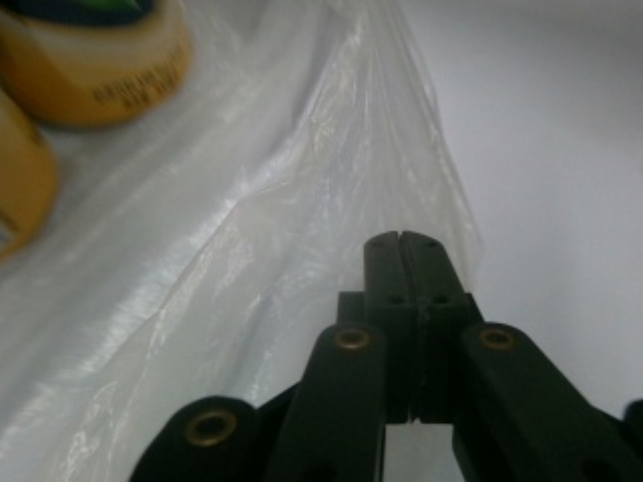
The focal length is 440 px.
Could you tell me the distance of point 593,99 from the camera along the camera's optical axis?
6.48 inches

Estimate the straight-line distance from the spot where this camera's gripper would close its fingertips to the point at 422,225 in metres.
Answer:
0.022

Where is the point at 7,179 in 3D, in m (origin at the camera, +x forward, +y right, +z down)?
(0.109, -0.074, -0.014)

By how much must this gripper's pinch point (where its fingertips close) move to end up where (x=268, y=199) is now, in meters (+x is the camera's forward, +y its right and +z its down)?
(0.015, -0.034, -0.019)

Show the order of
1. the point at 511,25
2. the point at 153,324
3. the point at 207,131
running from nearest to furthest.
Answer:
1. the point at 153,324
2. the point at 207,131
3. the point at 511,25

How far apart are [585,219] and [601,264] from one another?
16 mm

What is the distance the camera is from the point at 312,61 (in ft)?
0.523

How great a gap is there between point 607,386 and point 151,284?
0.128m

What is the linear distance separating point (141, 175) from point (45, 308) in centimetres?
4.4

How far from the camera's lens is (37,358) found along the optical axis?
10.9cm

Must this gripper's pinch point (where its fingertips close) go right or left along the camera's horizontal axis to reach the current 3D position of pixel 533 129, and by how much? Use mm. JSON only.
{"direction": "right", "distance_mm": 59}

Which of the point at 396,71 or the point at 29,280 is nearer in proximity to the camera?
the point at 29,280

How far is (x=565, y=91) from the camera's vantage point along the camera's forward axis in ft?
0.541

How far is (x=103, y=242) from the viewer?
12.3 cm

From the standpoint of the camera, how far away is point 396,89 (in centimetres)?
15.3

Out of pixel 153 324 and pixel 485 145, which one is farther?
pixel 485 145

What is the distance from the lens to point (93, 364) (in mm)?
109

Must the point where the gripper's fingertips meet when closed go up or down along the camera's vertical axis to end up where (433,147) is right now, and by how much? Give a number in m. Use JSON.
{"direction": "up", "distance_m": 0.038}

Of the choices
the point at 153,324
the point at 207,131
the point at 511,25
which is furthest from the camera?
the point at 511,25

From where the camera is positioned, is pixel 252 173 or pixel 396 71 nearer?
pixel 252 173

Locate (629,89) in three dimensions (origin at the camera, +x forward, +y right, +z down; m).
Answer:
(0.169, 0.128, -0.063)

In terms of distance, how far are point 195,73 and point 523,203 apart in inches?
4.69

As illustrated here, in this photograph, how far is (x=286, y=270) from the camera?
0.118 m

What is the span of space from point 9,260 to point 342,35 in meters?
0.129

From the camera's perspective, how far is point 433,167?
0.447 feet

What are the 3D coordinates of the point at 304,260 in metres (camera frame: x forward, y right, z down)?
(0.120, -0.004, 0.005)
